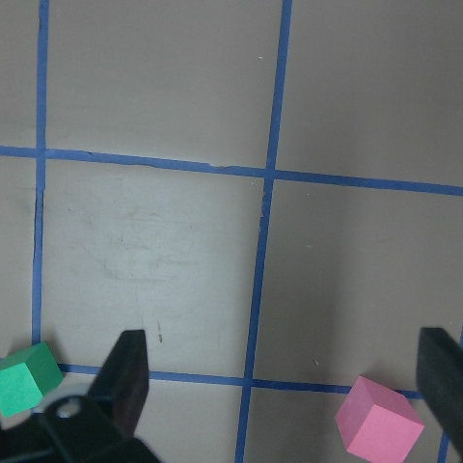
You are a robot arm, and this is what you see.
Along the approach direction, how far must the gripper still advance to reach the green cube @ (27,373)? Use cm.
Approx. 25.7 cm.
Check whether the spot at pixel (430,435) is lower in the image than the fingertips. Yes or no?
Yes.
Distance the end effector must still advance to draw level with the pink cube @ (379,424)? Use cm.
26.6 cm forward.
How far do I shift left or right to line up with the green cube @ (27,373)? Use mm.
Approximately 239 mm left.
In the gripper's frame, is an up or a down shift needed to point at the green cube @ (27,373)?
You'd move down.
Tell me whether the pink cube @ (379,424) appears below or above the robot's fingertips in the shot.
The pink cube @ (379,424) appears below the robot's fingertips in the shot.
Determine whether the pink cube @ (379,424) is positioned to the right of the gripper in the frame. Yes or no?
Yes
